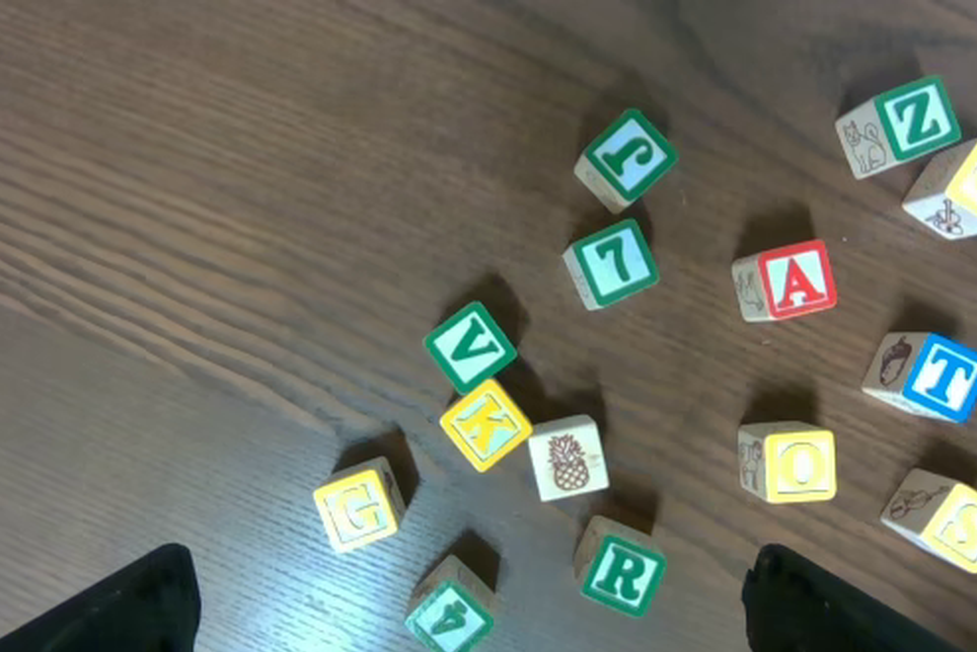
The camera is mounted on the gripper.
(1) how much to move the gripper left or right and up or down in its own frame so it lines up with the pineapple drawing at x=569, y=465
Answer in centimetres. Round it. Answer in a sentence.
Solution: Aligning the claw with the pineapple drawing at x=569, y=465 in the end effector's frame takes 4 centimeters to the right and 9 centimeters down.
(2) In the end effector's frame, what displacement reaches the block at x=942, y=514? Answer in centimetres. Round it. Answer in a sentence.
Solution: The fingertips will meet the block at x=942, y=514 after a gripper-frame move of 21 centimeters to the right, 11 centimeters down and 14 centimeters forward.
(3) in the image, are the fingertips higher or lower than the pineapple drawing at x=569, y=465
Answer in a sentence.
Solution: The fingertips are lower in the image.
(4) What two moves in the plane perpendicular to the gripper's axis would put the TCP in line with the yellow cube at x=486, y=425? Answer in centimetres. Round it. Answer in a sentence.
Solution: The sideways and vertical offset from the gripper's axis to the yellow cube at x=486, y=425 is 1 centimeter to the right and 8 centimeters down.
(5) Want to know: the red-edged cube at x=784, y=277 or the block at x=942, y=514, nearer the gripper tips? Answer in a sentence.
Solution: The hand is nearer to either the red-edged cube at x=784, y=277 or the block at x=942, y=514, and that one is the red-edged cube.
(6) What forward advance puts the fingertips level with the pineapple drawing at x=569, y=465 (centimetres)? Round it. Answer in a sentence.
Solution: Along the gripper's pointing direction, the pineapple drawing at x=569, y=465 lies ahead of the fingertips by 16 centimeters.
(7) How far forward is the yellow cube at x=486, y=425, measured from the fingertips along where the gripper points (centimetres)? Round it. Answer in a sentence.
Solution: Projected onto the approach axis, the distance from the fingertips to the yellow cube at x=486, y=425 comes to 16 centimeters.
